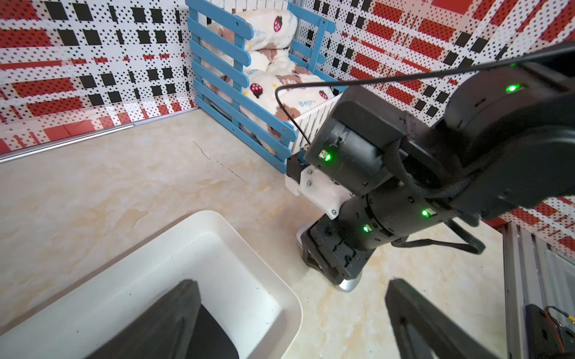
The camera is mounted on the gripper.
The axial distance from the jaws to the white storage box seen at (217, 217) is 167 millimetres.
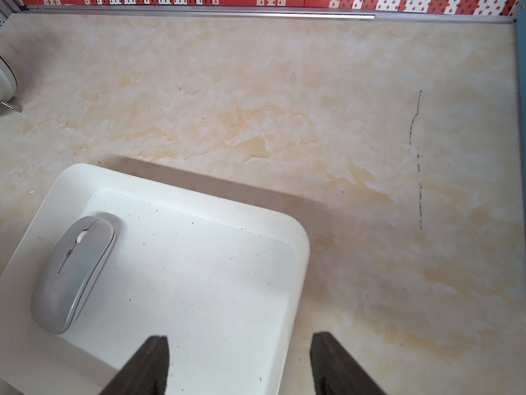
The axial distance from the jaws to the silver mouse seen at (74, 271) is 126 millimetres.
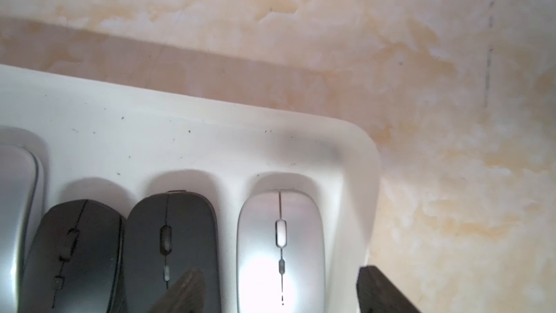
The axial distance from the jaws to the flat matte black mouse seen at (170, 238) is 43 millimetres.
